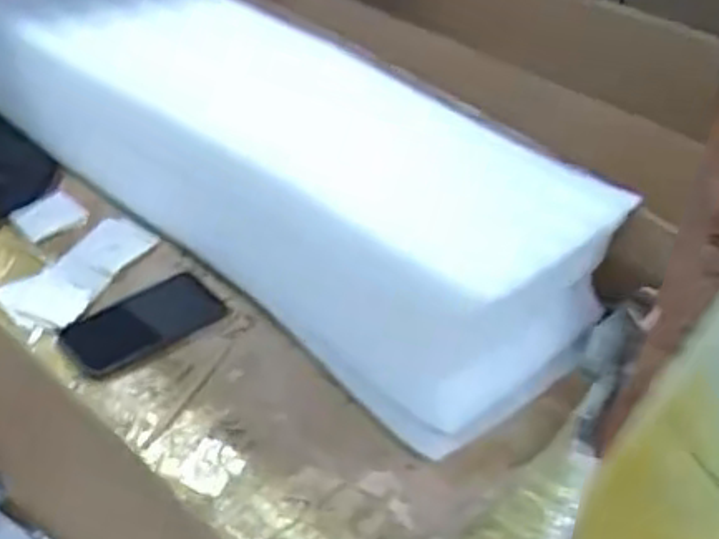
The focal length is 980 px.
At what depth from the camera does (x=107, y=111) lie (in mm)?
1067

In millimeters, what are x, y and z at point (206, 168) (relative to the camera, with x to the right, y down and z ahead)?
(-157, -104, 997)

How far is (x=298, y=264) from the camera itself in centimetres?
96.6

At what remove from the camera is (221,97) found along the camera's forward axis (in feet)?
4.220

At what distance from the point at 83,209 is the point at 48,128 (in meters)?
0.114

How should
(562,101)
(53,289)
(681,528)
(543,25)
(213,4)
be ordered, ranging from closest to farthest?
(681,528) < (53,289) < (562,101) < (213,4) < (543,25)

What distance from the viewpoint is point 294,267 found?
3.175ft

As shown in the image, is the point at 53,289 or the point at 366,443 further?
the point at 53,289

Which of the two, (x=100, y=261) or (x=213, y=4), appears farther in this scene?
(x=213, y=4)

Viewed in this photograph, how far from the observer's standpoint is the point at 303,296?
0.964 metres

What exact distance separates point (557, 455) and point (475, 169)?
0.332 meters

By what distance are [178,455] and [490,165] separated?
44.3cm

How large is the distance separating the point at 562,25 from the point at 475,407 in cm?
72.8

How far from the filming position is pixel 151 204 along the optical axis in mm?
1058

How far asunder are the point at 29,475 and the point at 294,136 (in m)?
0.529

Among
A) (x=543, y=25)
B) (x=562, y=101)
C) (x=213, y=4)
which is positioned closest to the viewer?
(x=562, y=101)

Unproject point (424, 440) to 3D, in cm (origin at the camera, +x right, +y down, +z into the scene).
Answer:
(5.6, 15.0, 86.8)

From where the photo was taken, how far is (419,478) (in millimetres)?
870

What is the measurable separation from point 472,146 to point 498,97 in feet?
0.375

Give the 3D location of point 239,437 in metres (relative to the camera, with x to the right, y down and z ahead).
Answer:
(-0.110, 0.155, 0.900)

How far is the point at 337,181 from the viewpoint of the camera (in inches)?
47.08

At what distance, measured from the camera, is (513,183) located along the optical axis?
3.341 ft

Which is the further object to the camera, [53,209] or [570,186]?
[53,209]
